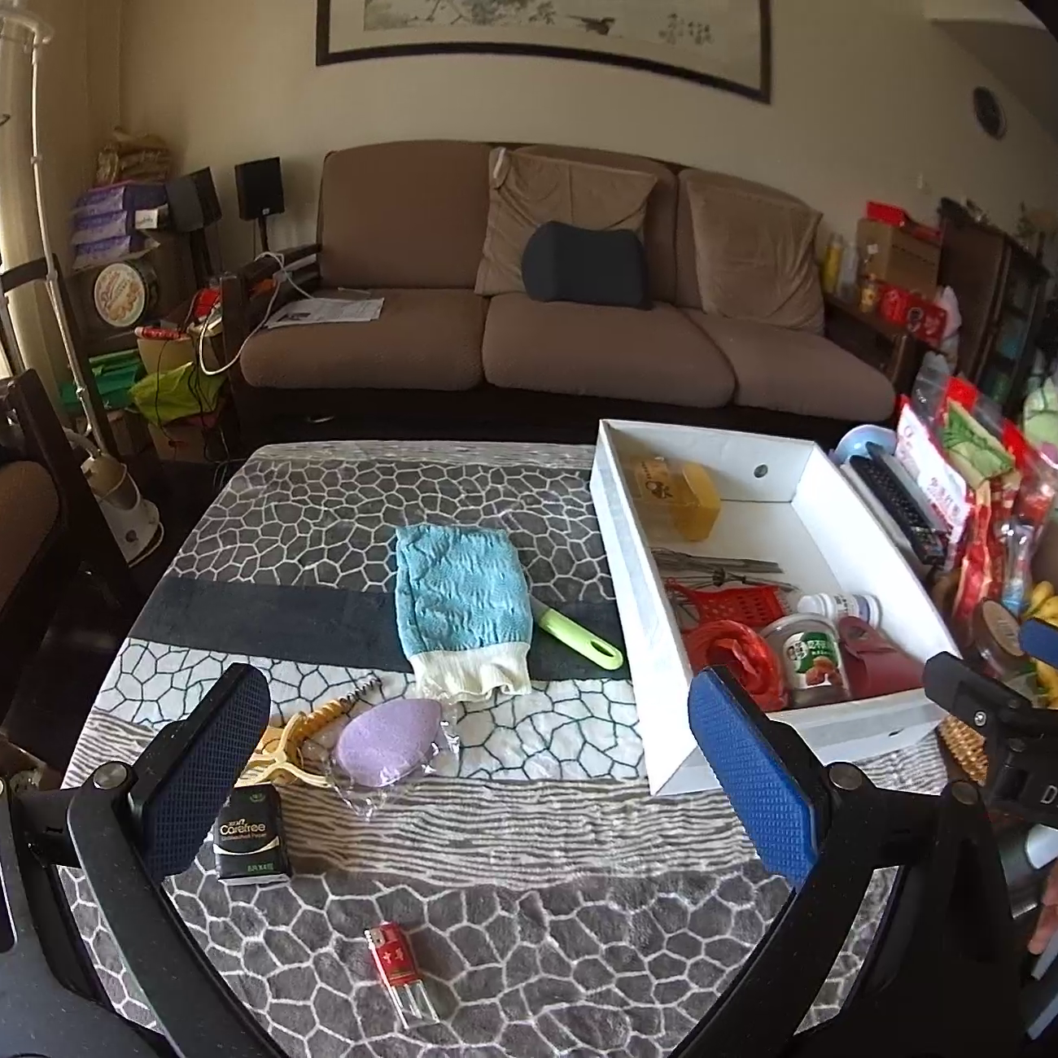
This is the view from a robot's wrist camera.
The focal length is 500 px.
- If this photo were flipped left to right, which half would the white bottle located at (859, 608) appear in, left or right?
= left
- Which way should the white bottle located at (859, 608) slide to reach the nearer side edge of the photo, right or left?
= right
